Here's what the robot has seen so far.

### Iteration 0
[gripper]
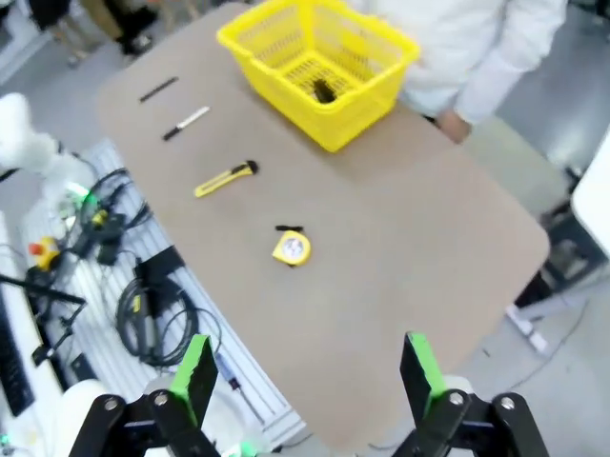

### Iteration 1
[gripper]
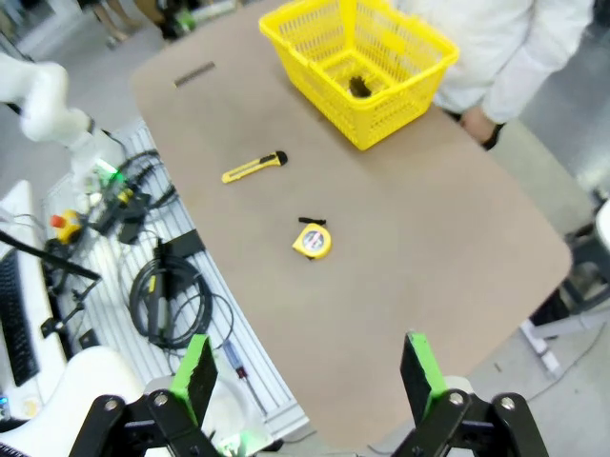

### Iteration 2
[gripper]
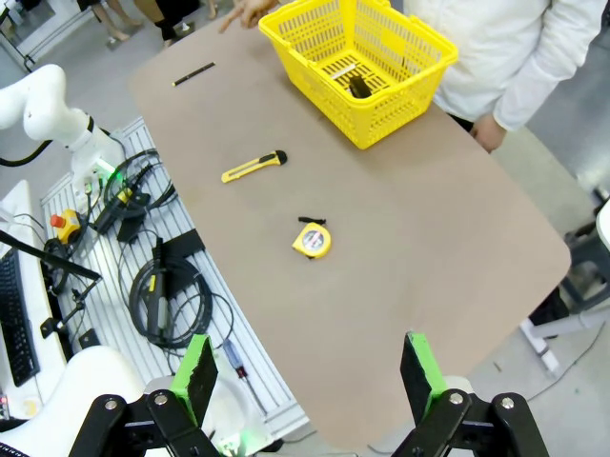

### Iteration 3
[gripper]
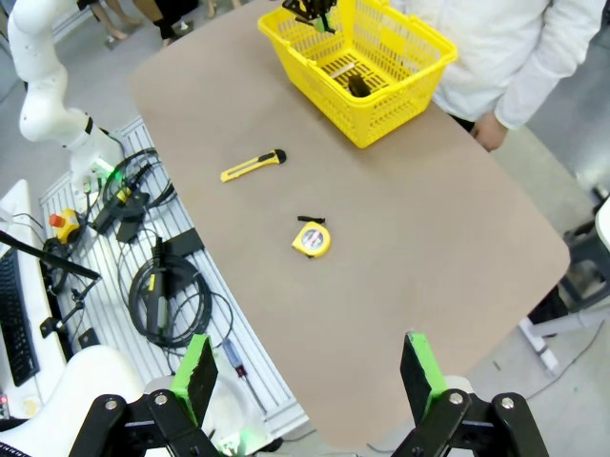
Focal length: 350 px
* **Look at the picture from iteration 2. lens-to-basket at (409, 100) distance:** 59.4 cm
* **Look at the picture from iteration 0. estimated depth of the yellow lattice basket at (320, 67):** 79.0 cm
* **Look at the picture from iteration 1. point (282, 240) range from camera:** 65.0 cm
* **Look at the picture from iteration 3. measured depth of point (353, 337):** 56.9 cm
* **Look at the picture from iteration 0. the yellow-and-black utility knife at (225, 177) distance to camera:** 70.5 cm
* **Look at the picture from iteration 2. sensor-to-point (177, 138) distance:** 78.4 cm
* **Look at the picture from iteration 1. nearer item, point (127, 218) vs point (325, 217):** point (325, 217)
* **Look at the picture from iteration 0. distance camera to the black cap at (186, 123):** 78.1 cm
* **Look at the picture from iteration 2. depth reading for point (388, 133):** 68.0 cm
